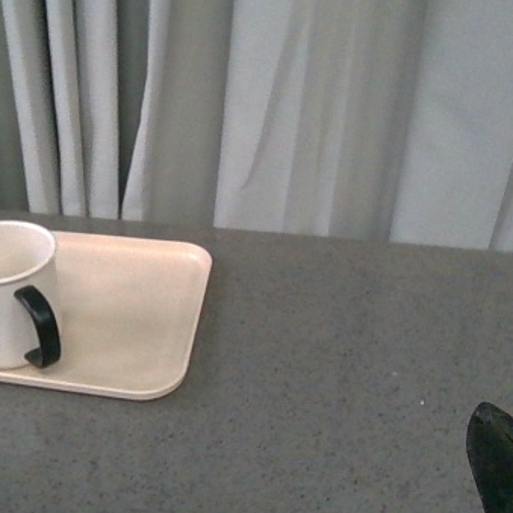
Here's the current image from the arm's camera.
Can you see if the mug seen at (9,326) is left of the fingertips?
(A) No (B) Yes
(B) Yes

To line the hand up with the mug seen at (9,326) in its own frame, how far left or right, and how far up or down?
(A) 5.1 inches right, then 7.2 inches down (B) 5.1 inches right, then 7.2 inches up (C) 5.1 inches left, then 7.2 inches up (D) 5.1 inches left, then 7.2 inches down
(D) 5.1 inches left, then 7.2 inches down

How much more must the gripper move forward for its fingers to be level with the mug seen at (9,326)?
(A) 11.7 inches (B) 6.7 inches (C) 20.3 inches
(A) 11.7 inches

